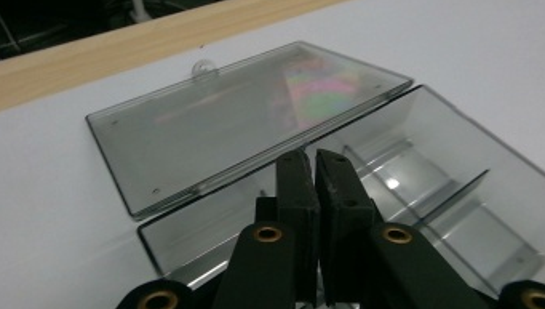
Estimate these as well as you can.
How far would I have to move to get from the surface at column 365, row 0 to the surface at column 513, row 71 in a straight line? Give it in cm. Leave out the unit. 16.2
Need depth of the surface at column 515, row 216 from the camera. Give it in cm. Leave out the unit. 19.5
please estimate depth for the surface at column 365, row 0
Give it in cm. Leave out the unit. 37.1
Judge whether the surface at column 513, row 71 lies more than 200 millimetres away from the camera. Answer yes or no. yes
